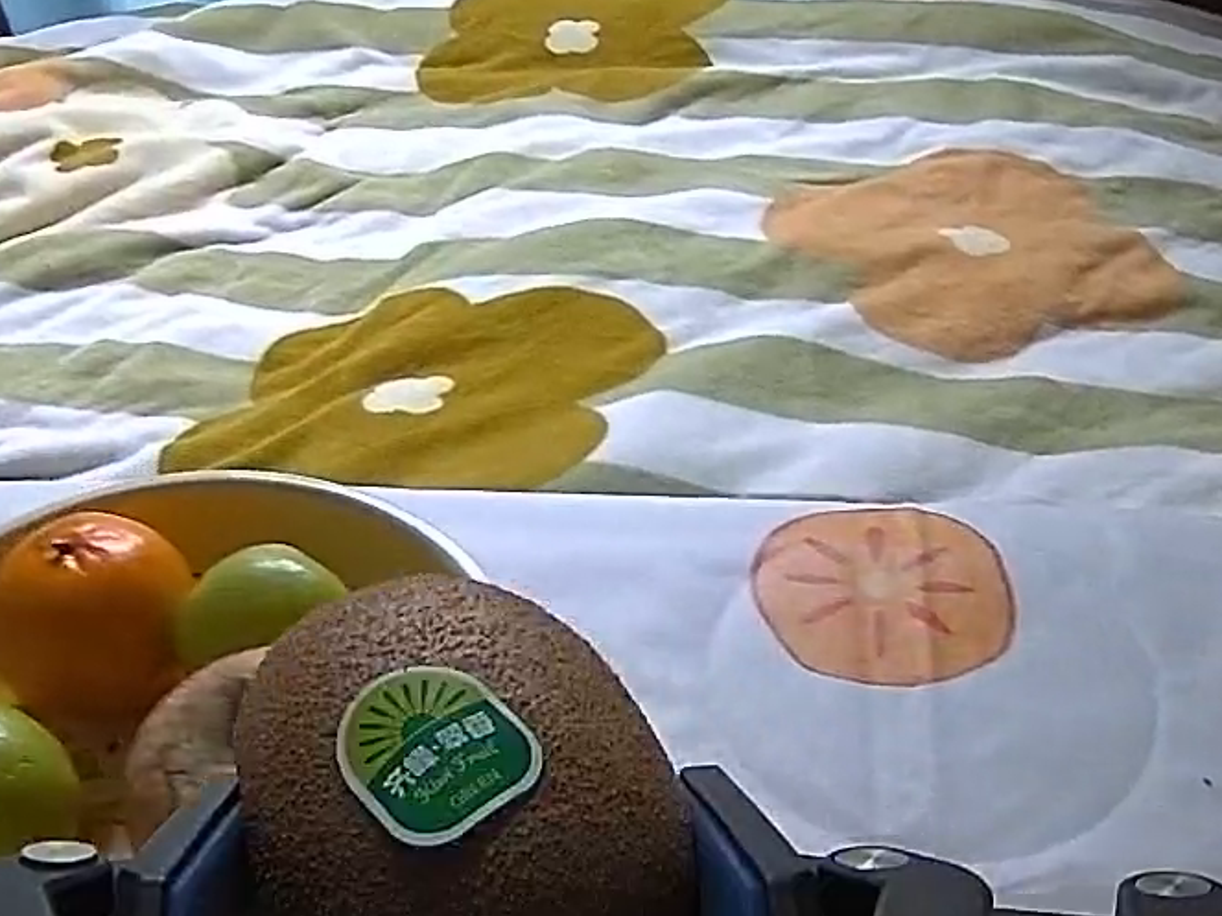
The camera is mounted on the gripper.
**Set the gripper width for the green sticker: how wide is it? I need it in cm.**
1.7 cm

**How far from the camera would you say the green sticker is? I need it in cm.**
13.1 cm

